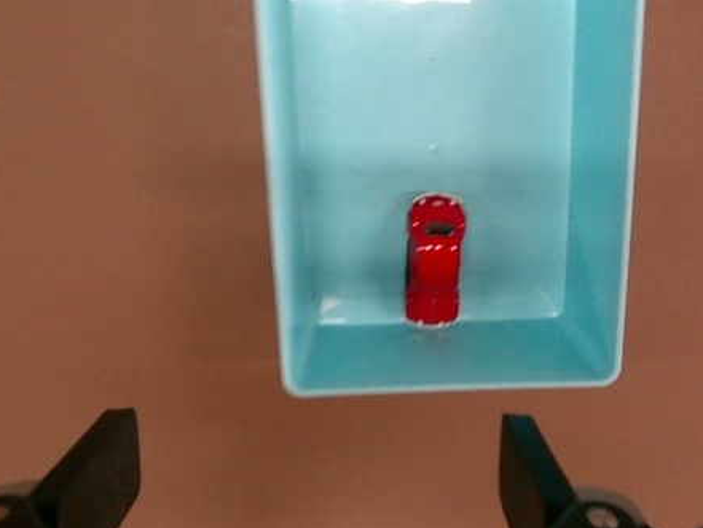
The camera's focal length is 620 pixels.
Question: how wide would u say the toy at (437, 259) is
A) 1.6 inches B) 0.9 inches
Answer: A

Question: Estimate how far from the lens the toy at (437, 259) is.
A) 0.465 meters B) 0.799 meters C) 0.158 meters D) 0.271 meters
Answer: A

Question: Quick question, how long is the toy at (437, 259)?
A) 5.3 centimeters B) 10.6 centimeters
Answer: B

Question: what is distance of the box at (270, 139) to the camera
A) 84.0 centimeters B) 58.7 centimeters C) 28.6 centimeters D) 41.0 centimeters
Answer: D

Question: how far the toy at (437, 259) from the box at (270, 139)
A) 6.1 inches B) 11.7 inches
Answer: A

